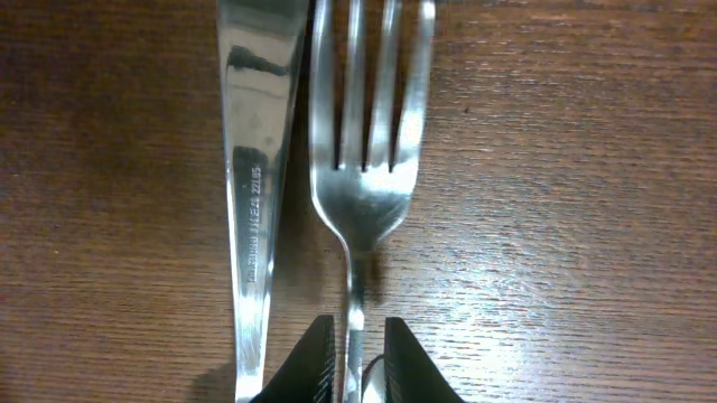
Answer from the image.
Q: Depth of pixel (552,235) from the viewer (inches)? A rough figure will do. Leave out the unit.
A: 4
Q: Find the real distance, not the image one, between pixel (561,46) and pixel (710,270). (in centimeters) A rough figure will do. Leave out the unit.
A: 8
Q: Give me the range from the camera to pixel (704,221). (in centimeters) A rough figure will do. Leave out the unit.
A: 10
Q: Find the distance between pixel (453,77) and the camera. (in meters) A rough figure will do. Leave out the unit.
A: 0.08
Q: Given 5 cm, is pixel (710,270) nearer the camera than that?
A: no
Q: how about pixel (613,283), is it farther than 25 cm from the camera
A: no
